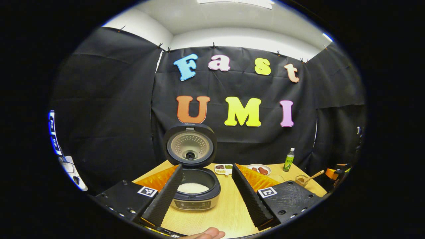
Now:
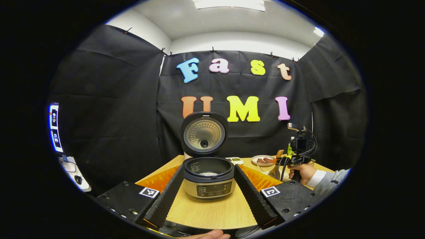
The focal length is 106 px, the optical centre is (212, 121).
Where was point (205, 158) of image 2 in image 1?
[191, 169]
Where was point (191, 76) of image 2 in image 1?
[188, 74]
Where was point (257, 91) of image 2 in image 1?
[260, 92]
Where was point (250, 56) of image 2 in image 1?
[255, 54]
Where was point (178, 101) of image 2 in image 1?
[173, 101]
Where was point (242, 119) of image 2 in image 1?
[241, 123]
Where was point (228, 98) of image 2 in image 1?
[227, 99]
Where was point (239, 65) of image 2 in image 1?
[241, 63]
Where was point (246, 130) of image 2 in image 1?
[244, 135]
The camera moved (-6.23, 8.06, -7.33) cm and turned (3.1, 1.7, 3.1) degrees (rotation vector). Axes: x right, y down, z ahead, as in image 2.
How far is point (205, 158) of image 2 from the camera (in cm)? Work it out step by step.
Match in image 1: (191, 169)
Lens distortion: too large to triangulate
Estimated depth: about 48.9 cm
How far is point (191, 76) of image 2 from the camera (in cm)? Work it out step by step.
Match in image 1: (188, 74)
Lens distortion: too large to triangulate
Estimated depth: about 103.5 cm
